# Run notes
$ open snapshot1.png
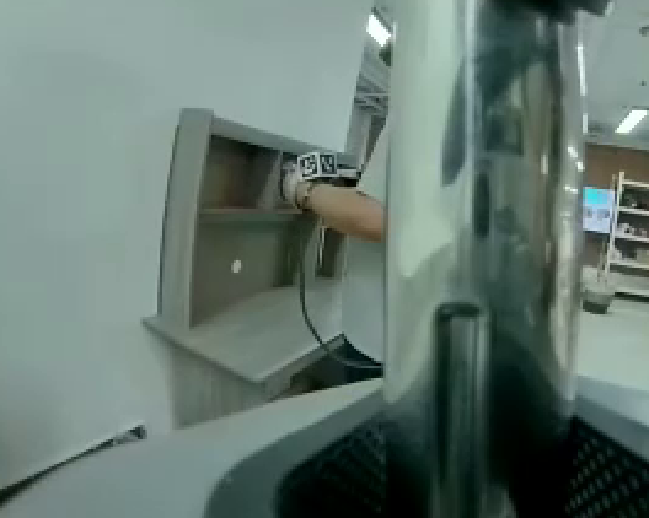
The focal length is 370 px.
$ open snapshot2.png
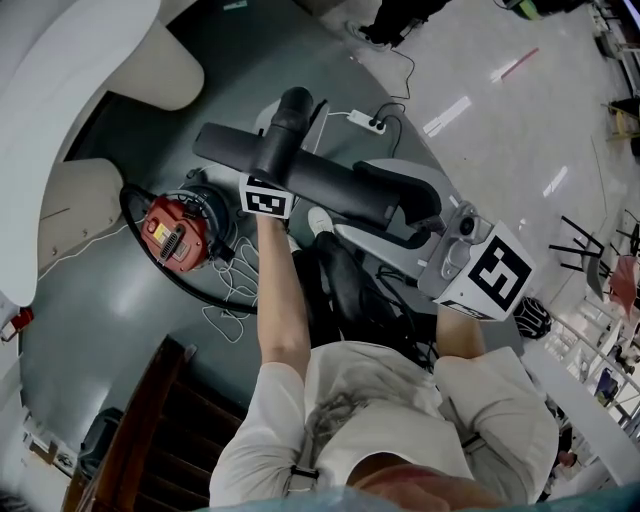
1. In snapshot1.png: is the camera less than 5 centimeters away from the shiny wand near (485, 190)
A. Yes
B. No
B
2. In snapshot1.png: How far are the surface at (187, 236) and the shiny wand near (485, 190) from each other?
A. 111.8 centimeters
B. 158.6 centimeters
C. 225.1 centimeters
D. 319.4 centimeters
A
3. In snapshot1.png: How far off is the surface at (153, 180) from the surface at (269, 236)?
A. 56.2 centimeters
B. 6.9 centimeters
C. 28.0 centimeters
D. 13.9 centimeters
A
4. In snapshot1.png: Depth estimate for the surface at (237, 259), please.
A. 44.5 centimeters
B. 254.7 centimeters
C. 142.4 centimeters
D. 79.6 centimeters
C
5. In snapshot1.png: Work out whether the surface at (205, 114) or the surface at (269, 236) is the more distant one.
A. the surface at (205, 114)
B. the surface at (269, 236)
B
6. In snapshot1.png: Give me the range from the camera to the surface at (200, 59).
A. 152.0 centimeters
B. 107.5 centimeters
B
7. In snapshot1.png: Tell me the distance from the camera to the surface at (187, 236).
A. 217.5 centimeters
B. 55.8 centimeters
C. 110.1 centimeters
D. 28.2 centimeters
C
